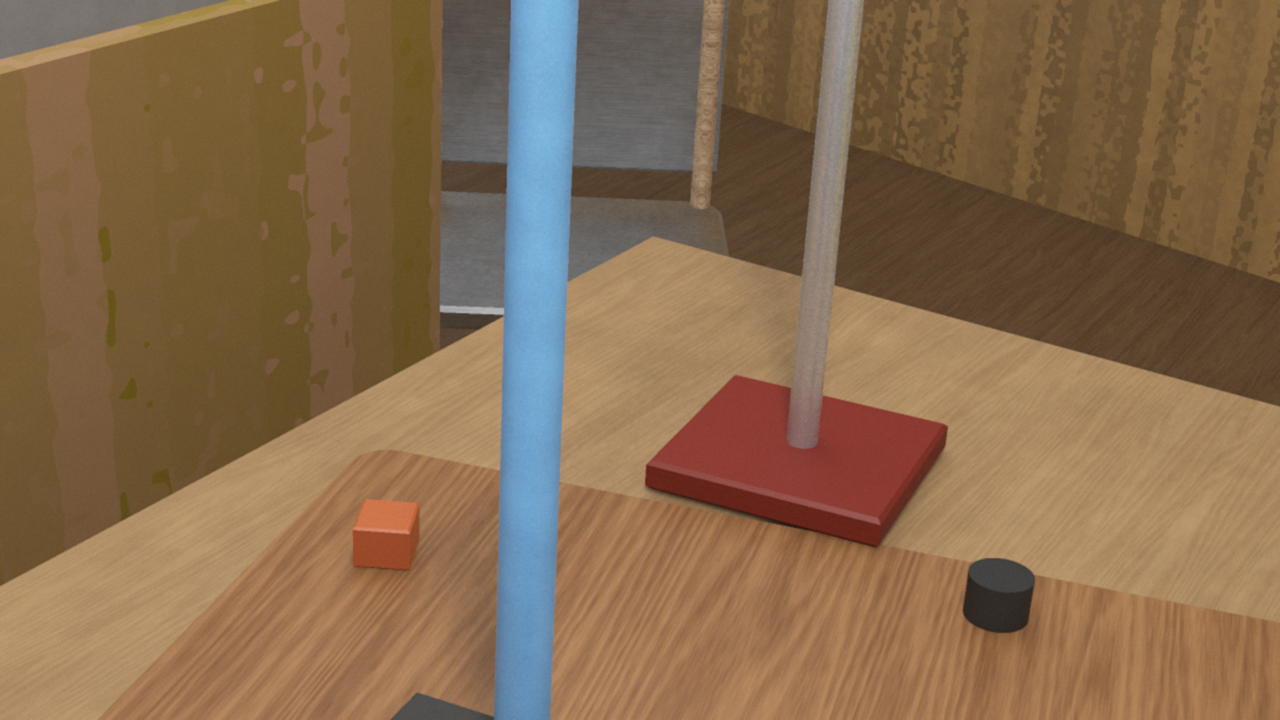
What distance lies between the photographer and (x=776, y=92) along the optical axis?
4.53 m

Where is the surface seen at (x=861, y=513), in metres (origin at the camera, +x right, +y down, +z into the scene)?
(0.099, 0.068, 0.827)

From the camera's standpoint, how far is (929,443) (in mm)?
893

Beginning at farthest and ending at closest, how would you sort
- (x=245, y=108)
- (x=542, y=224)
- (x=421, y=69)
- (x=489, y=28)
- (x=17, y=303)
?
(x=489, y=28)
(x=421, y=69)
(x=245, y=108)
(x=17, y=303)
(x=542, y=224)

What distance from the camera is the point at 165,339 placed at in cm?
107.1

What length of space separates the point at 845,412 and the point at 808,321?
81 mm

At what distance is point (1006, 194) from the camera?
13.590ft

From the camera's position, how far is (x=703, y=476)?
85.3 centimetres

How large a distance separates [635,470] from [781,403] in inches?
3.44

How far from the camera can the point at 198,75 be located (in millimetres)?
1037

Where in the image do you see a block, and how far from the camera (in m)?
(386, 534), 0.783 m

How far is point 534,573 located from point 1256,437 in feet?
1.64

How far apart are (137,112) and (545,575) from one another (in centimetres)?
51.2

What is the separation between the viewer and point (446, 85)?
2549 mm

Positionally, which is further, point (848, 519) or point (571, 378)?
point (571, 378)

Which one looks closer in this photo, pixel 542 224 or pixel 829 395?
pixel 542 224

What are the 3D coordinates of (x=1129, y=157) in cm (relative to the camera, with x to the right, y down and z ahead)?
(102.9, -42.6, 390.3)

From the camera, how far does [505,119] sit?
2571 mm
